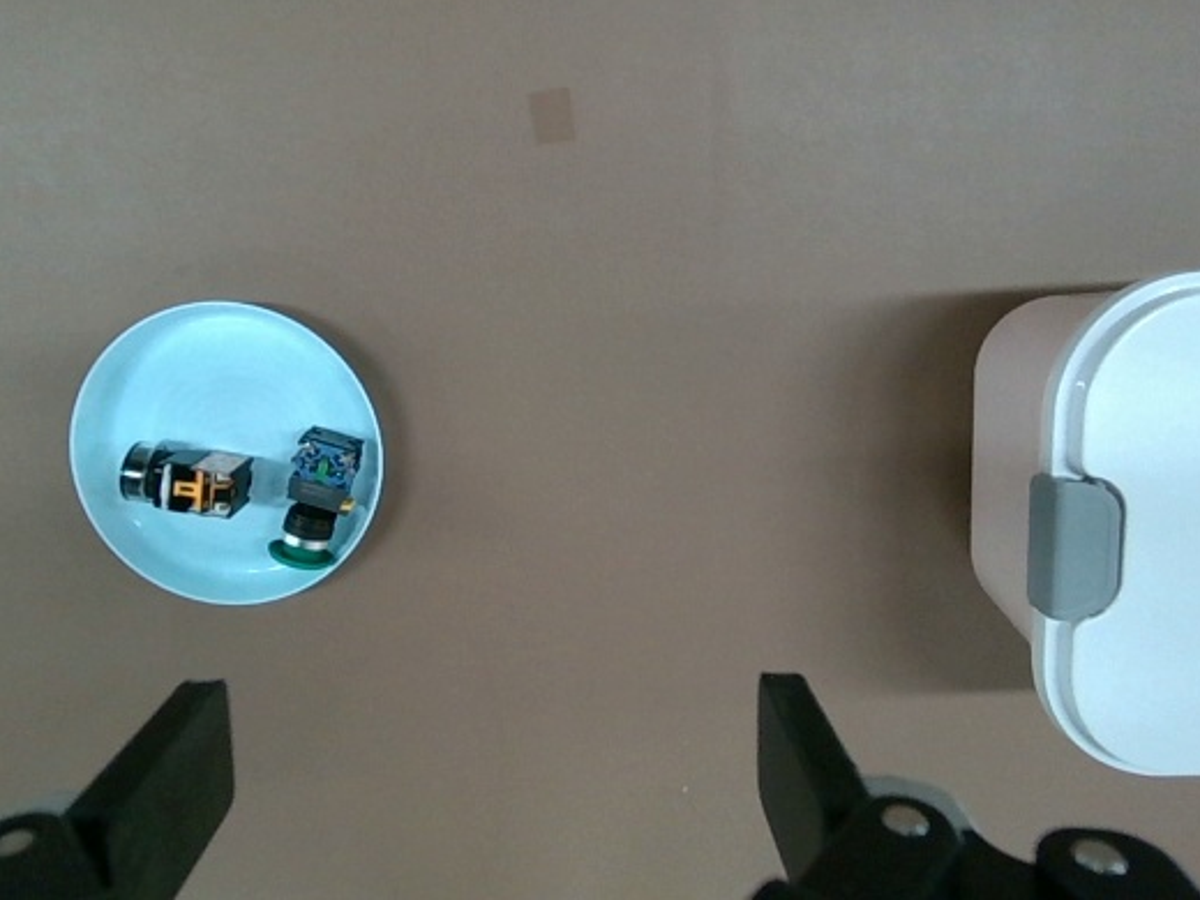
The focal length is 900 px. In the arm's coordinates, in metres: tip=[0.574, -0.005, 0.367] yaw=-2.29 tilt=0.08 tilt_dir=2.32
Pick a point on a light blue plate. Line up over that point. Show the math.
Light blue plate: at (238, 379)
Going straight down, the gripper lands at: (544, 353)
Offset right in the picture ≈ -0.184 m
Offset up in the picture ≈ -0.011 m
Picture right, in the arm's axes = (cos(yaw), sin(yaw)) = (cos(-2.29), sin(-2.29)) = (-0.659, -0.752)
Picture up, in the arm's axes = (-sin(yaw), cos(yaw)) = (0.752, -0.659)
Move = offset right × picture right + offset up × picture up = -0.184 × (-0.659, -0.752) + (-0.011) × (0.752, -0.659) = (0.113, 0.146) m
Target = tip + move = (0.574, -0.005) + (0.113, 0.146) = (0.687, 0.141) m
Length of the move = √(0.113² + 0.146²) = 0.185 m
Lined up to begin with (within 0.02 m)? 0.185 ≥ 0.02, so no
